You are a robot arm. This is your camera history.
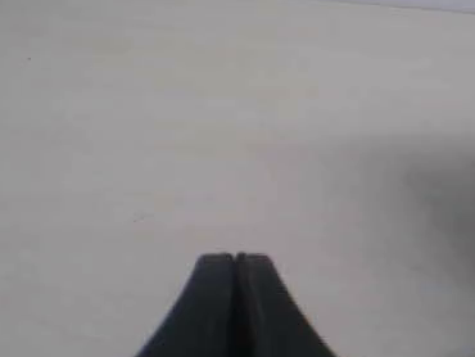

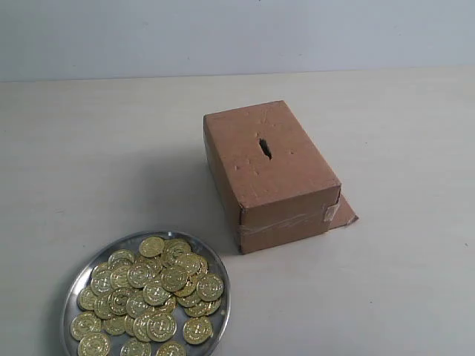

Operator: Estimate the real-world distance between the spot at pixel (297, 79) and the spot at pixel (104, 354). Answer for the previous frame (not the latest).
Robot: roughly 0.294 m
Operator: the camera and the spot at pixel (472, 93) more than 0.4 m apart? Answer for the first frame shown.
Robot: yes
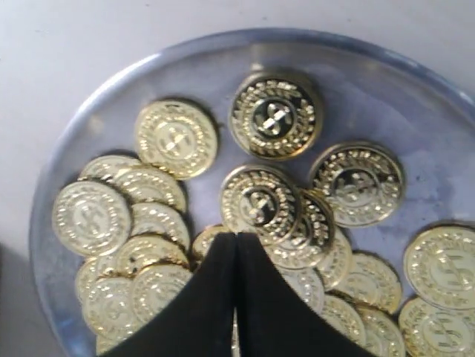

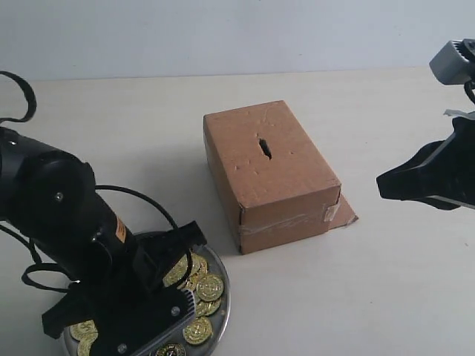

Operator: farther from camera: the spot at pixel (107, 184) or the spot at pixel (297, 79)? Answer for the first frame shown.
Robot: the spot at pixel (297, 79)
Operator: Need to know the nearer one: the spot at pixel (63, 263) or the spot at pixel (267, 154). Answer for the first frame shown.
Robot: the spot at pixel (63, 263)
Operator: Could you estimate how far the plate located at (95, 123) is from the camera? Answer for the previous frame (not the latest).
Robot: roughly 0.144 m
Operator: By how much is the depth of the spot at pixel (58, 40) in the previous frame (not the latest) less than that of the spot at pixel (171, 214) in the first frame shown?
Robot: 0.233 m
